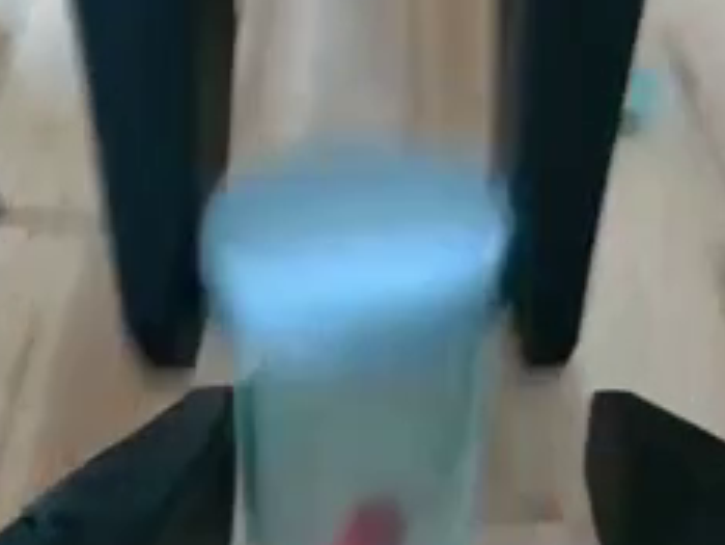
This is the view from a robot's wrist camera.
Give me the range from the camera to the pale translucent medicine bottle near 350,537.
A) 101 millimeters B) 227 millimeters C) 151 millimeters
A
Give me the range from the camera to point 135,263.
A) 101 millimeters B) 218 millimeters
A
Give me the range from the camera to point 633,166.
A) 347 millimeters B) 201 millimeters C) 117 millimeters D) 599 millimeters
A
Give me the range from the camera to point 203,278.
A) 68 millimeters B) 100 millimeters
B
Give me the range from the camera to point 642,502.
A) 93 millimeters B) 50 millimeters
A
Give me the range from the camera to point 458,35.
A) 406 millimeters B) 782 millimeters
A
